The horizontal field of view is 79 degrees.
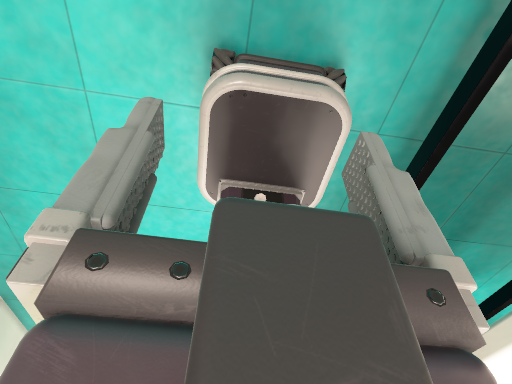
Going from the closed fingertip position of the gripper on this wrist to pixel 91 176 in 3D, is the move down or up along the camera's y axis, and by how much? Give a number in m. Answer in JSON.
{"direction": "down", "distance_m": 0.022}

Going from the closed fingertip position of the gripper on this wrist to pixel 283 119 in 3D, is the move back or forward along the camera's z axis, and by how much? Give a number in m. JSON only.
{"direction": "forward", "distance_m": 0.633}

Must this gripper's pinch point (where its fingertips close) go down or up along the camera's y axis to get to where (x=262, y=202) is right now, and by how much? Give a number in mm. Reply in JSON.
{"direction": "down", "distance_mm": 28}

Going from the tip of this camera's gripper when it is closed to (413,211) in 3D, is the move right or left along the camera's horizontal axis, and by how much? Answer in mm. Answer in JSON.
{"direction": "right", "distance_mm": 55}

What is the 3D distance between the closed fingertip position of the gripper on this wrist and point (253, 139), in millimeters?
684

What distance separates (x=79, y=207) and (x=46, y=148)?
4.288 ft

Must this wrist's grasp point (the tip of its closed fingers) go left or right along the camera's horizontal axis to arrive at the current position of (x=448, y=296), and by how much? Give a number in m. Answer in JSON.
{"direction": "right", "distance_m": 0.045}

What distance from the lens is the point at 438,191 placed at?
1.28 m

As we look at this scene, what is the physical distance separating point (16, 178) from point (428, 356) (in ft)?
5.14

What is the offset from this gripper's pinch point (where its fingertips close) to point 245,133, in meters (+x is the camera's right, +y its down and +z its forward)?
(-0.030, -0.129, 0.662)

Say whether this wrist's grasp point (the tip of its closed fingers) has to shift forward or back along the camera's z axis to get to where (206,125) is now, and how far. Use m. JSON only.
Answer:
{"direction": "forward", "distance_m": 0.648}

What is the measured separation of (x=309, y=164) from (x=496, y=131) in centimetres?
73.5

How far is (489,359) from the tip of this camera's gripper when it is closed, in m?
0.56

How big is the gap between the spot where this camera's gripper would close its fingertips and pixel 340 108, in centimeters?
67.2

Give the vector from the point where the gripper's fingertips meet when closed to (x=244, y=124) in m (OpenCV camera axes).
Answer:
(-0.032, -0.148, 0.644)

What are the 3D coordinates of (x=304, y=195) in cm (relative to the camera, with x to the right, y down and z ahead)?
(15.2, 1.1, 96.8)

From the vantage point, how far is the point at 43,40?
0.90 m

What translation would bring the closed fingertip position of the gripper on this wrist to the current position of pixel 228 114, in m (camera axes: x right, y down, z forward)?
(-0.072, -0.170, 0.625)

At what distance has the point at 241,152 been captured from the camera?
0.86 metres

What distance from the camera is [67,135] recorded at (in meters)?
1.12
